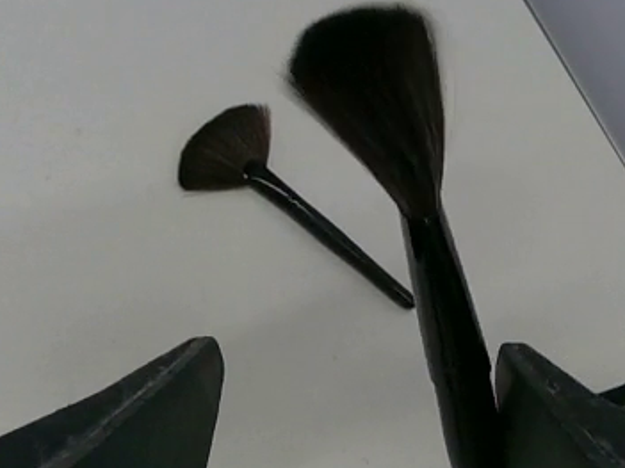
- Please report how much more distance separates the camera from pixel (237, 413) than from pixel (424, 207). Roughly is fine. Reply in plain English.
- 29 centimetres behind.
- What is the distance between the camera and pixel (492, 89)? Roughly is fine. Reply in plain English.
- The depth is 63 centimetres.
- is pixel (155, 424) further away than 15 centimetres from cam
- no
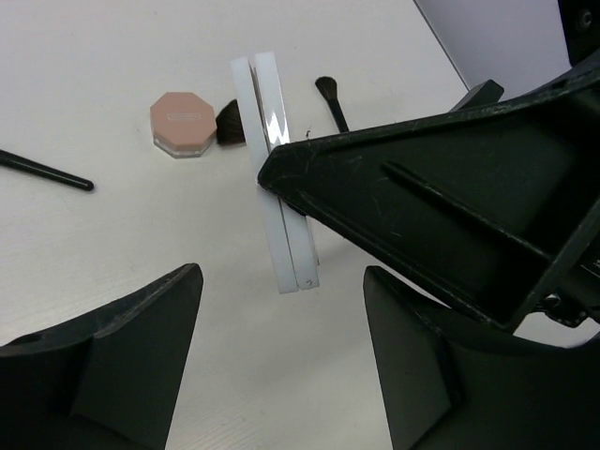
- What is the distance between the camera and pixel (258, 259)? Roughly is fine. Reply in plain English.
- The depth is 38 centimetres.
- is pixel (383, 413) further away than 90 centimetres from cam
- no
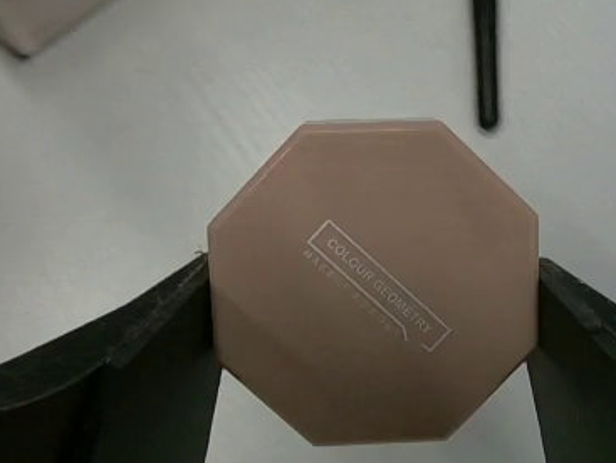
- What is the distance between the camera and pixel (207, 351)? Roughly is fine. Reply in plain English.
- The depth is 13 centimetres.
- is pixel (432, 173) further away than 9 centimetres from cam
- yes
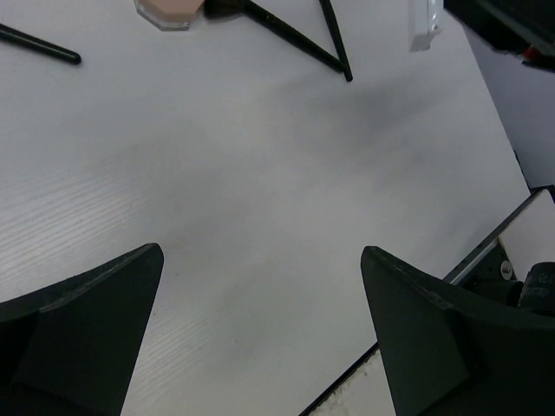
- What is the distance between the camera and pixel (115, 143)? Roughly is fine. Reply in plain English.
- The depth is 30 centimetres.
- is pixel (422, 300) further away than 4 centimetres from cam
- yes
